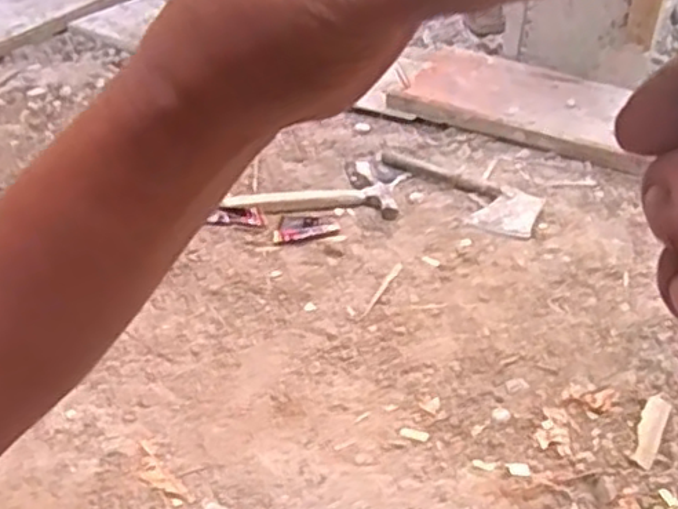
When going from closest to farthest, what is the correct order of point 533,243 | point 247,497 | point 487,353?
point 247,497 < point 487,353 < point 533,243

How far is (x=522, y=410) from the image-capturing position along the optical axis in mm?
987

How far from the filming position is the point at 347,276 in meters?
1.230

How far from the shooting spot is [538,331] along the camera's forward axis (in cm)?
114.0

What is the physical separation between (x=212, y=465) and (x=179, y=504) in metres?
0.062

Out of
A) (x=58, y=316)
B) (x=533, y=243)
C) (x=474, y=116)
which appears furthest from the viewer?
(x=474, y=116)

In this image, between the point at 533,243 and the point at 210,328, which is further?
the point at 533,243

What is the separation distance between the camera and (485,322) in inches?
45.35

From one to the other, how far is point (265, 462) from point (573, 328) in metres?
0.504

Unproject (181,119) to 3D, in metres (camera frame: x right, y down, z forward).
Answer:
(-0.044, -0.038, 0.224)

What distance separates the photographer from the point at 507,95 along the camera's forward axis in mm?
1701

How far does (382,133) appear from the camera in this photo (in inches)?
65.77

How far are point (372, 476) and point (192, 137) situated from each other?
2.311ft

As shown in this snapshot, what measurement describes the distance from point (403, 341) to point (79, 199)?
0.880 meters

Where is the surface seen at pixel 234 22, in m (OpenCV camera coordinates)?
(-0.024, -0.054, 0.189)

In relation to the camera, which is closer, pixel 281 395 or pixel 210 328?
pixel 281 395

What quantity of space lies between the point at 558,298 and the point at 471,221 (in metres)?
0.232

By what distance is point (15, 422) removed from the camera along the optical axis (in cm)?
31.7

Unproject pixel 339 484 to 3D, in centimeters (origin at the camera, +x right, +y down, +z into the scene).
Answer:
(0.0, 24.8, 85.8)

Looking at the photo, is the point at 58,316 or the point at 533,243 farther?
the point at 533,243

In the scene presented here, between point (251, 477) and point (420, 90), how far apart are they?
1125mm

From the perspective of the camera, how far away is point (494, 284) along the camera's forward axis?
4.061ft

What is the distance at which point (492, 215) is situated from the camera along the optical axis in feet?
4.553
